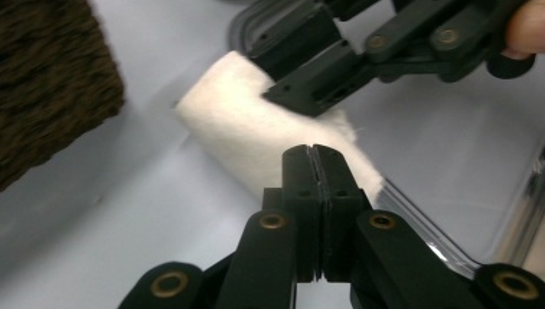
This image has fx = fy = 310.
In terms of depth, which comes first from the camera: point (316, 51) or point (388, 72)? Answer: point (388, 72)
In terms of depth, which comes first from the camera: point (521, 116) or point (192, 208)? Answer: point (192, 208)
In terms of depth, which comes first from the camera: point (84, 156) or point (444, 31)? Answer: point (444, 31)
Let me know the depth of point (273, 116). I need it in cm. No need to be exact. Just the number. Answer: 11
